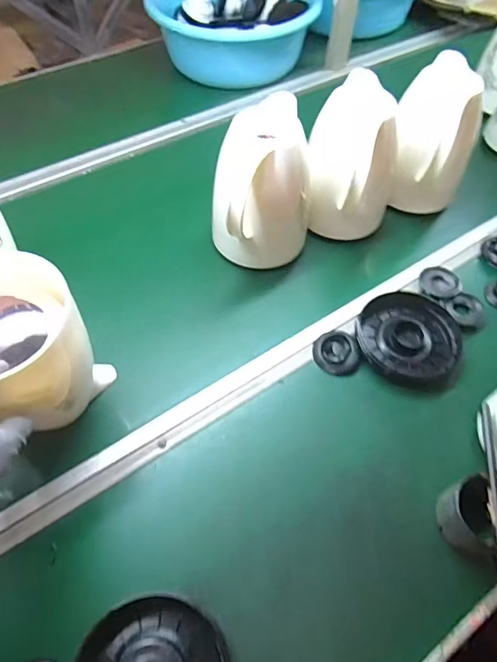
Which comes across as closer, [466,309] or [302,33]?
[466,309]

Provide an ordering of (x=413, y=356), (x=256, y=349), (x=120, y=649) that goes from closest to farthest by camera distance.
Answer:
(x=120, y=649) < (x=413, y=356) < (x=256, y=349)

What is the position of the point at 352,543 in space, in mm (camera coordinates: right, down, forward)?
(112, 229, 499)

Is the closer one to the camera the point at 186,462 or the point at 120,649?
the point at 120,649

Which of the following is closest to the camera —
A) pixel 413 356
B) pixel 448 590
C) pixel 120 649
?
pixel 120 649

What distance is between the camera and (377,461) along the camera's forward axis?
551 millimetres

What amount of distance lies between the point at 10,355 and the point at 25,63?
3.526ft

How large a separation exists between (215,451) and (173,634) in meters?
0.19

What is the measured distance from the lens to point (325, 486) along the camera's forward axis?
0.53 metres

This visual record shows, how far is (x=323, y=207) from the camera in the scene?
2.303ft

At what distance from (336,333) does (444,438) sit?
0.611ft

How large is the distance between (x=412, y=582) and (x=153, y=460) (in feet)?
1.02

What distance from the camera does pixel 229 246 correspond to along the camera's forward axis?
0.69 m

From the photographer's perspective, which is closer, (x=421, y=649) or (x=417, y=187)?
(x=421, y=649)

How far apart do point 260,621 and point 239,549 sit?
0.07 meters

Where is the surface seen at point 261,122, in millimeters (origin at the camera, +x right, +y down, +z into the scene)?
(17, -274, 612)

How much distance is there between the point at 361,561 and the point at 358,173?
18.41 inches

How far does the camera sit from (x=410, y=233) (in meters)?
0.79

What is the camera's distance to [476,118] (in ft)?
2.25

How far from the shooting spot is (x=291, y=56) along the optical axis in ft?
3.33

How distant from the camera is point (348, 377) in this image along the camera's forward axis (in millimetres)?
612

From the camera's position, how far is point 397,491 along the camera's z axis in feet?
1.74

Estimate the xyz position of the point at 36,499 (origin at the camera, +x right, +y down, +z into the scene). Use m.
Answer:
(-0.233, 0.185, 0.510)
